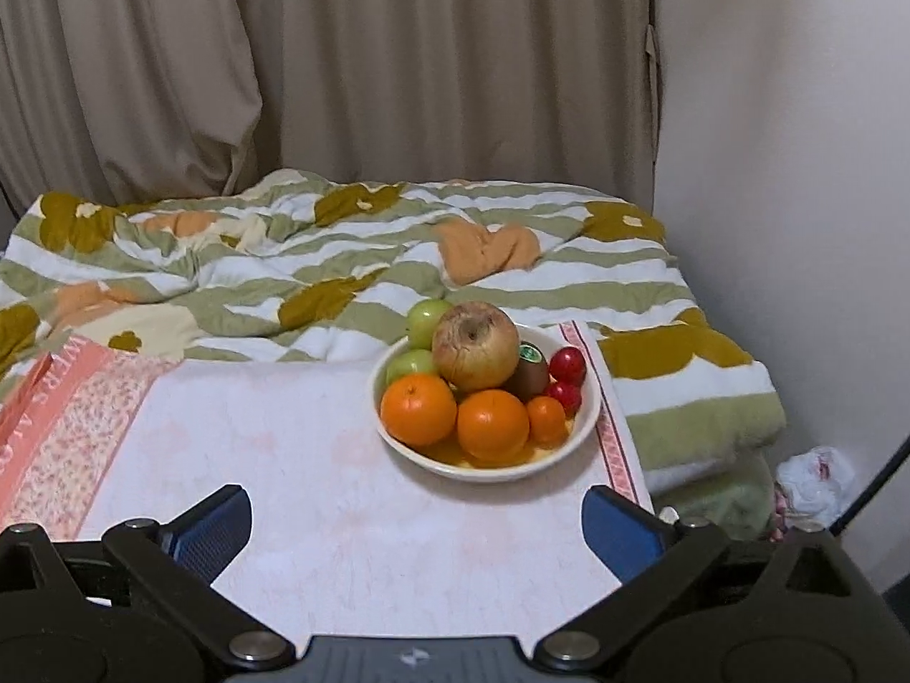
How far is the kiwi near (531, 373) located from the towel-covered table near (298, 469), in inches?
8.4 in.
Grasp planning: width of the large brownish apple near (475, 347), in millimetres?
70 mm.
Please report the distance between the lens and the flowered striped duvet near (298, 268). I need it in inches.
42.9 in.
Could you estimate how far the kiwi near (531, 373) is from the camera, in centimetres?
45.2 cm.
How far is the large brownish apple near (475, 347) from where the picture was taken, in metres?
0.412 m.
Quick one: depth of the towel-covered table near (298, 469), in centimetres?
44.0 cm.
